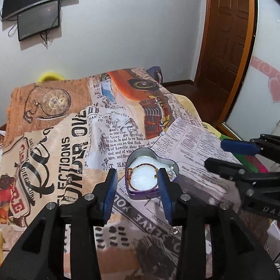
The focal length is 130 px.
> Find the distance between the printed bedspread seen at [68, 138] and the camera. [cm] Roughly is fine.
29 centimetres
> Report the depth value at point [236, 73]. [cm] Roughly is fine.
123 centimetres
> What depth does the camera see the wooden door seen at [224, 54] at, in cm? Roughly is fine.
126 centimetres
